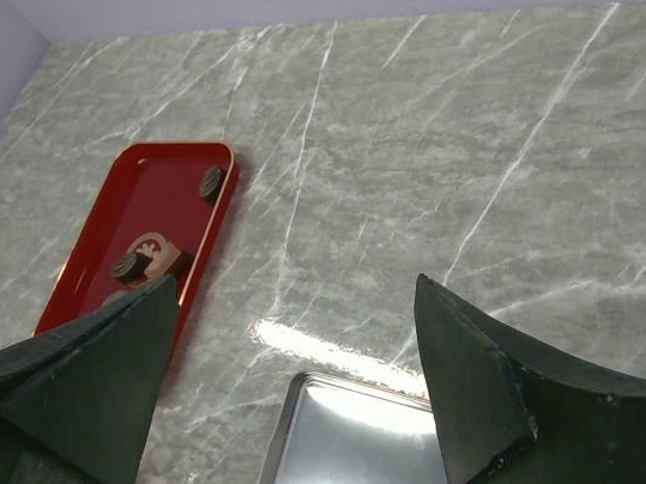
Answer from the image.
Prompt: Note to self: check how much farther the tray seen at <164, 191> is from the camera than the surface at <509, 175>.
Response: 144 millimeters

Prompt: So how far away from us is the surface at <66, 301> in this picture?
Response: 458 millimeters

Prompt: Let me know the depth of the surface at <391, 80>.
Response: 408 millimeters

Prompt: Find the depth of the surface at <28, 393>.
Response: 71 millimeters

